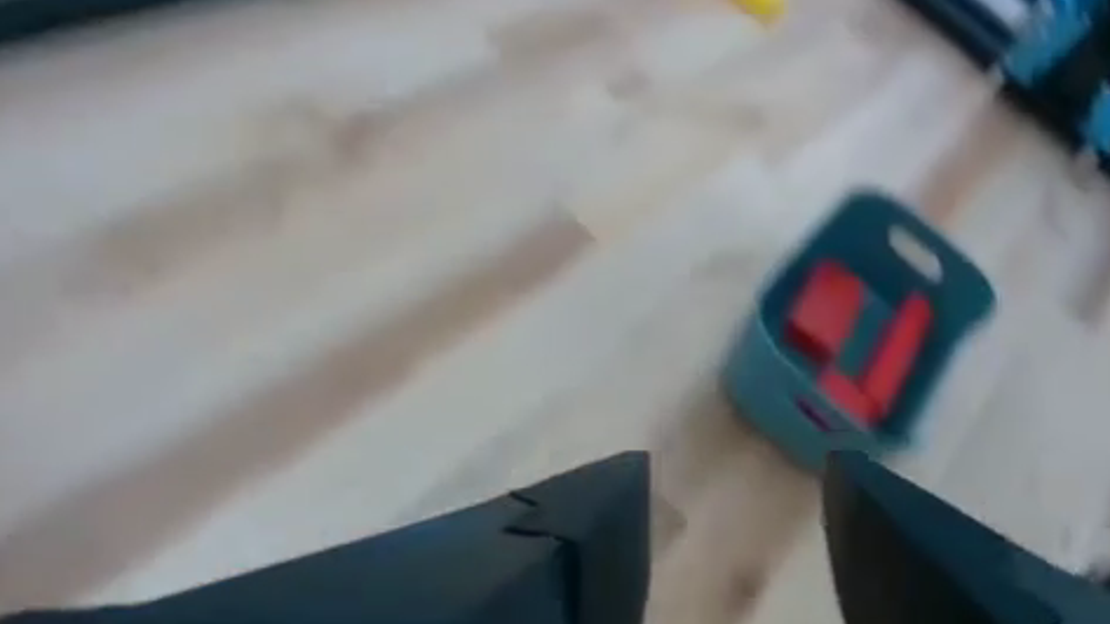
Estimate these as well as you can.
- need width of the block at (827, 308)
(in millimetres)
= 36
